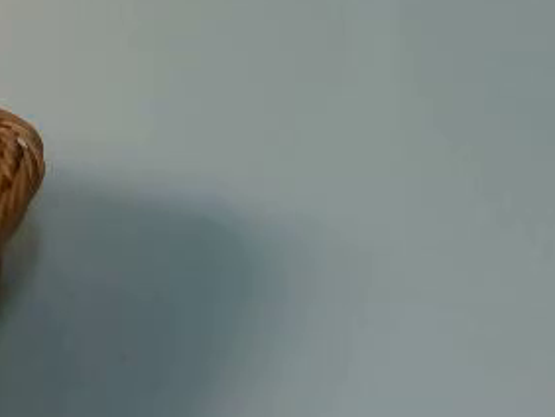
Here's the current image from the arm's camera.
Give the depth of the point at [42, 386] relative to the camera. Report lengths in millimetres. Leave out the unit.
502
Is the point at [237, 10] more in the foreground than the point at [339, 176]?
Nope.
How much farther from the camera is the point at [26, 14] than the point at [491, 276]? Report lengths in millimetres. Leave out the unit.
150
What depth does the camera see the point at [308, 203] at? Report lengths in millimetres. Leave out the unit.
569
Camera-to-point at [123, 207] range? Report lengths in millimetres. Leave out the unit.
572
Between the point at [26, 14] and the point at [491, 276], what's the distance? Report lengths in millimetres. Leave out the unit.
313
